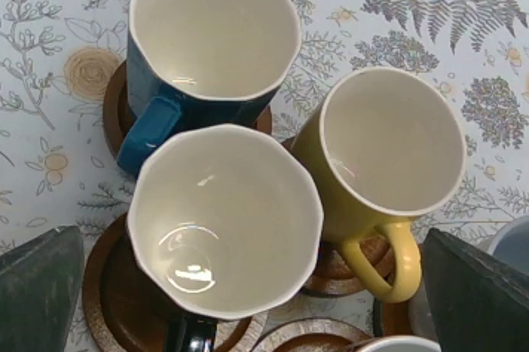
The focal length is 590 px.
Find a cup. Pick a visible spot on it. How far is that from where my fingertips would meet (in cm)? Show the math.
Where the fingertips would meet: at (253, 243), depth: about 14.9 cm
Cup: at (213, 23), depth: about 30.6 cm
Ahead = object depth - fingertip depth = 30.6 - 14.9 = 15.7 cm
Right of the fingertips: about -2.3 cm
Down from the fingertips: about -9.7 cm
Total distance = sqrt(ahead^2 + right^2 + down^2) = sqrt(15.7^2 + (-2.3)^2 + (-9.7)^2) = 18.6 cm
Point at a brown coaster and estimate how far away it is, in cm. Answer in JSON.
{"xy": [297, 345], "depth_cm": 34.6}
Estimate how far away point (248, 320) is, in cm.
34.3
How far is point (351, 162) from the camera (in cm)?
35.6
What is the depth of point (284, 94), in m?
0.41
